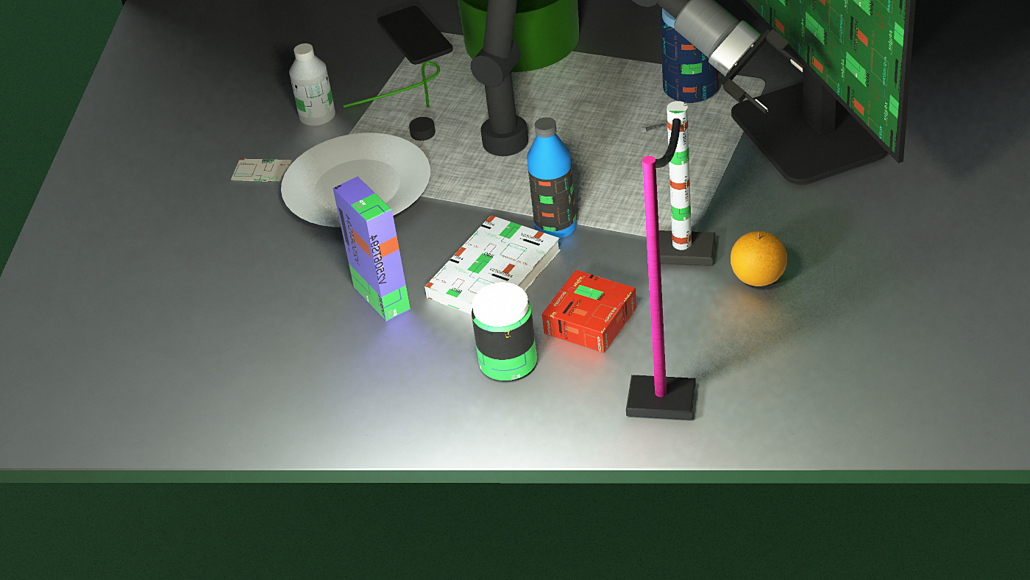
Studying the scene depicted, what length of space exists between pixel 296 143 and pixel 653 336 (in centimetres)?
83.3

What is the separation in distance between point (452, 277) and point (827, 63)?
62.4 cm

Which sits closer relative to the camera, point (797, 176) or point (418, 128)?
point (797, 176)

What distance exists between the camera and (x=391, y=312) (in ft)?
7.749

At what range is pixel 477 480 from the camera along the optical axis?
216.2cm

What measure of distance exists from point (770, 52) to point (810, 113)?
223 millimetres

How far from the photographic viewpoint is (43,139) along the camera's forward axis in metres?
4.103

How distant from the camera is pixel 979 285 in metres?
2.310

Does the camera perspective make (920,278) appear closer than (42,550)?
Yes

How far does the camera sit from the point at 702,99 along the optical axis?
2668 millimetres

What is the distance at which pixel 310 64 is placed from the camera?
8.751 ft

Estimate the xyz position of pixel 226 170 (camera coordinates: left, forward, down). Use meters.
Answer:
(0.454, 2.662, -0.188)

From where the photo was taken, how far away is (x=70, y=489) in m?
3.238

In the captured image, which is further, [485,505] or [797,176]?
[485,505]

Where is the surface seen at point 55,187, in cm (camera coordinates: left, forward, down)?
(72.6, 267.2, -16.2)

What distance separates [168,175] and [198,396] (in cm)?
50.9

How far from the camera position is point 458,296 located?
235.8 cm
